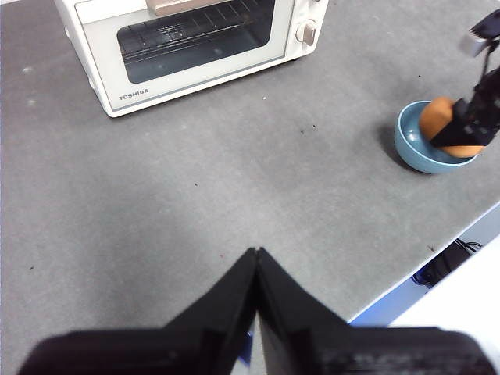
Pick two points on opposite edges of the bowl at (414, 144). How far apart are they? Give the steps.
Real span ≈ 10.7 cm
Opposite edges: (400, 111), (449, 170)
Span in pixels = √((449 - 400)² + (170 - 111)²) = 77 px
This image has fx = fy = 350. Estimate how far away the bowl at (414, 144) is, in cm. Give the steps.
Distance from the camera = focal length × real span / span in pixels = 350 × 10.7 / 77 = 48.6 cm
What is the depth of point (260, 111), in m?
0.573
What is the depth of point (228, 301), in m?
0.090
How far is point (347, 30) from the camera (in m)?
0.699
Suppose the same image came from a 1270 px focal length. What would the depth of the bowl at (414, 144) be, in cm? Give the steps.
Distance from the camera = focal length × real span / span in pixels = 1270 × 10.7 / 77 = 176.5 cm
